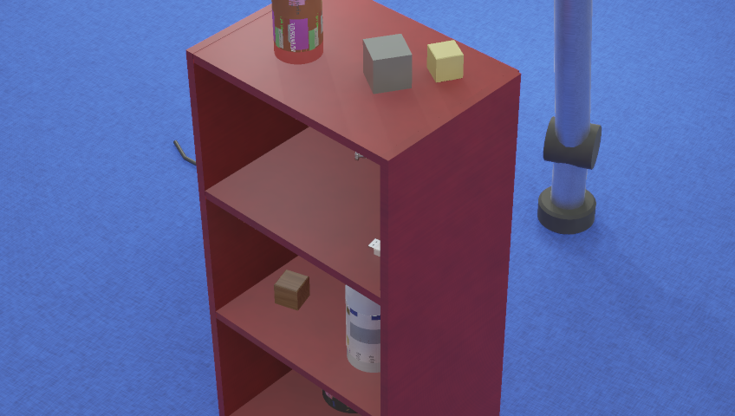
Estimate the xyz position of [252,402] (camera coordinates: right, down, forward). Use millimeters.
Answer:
(-145, 246, 2033)

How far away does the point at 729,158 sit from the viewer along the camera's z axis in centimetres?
244.6

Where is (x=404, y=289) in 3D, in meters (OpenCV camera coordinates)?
(0.038, 0.084, 1.651)

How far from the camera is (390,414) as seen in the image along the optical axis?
5.721 feet

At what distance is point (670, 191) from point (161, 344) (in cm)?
79.0

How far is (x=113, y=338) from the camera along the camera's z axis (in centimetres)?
214.3

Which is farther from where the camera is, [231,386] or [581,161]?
[581,161]

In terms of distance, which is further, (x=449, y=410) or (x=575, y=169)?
(x=575, y=169)

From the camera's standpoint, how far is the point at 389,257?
1.60 metres

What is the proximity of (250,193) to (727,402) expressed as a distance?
27.30 inches

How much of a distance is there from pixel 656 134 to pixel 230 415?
2.847 ft

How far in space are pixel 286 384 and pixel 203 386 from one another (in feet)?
0.36

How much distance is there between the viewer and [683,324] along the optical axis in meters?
2.16

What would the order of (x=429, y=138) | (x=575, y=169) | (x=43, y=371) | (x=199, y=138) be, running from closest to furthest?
1. (x=429, y=138)
2. (x=199, y=138)
3. (x=43, y=371)
4. (x=575, y=169)

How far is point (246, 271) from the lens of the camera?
1911mm

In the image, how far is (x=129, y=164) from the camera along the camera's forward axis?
2445 mm

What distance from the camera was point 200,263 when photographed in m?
2.26
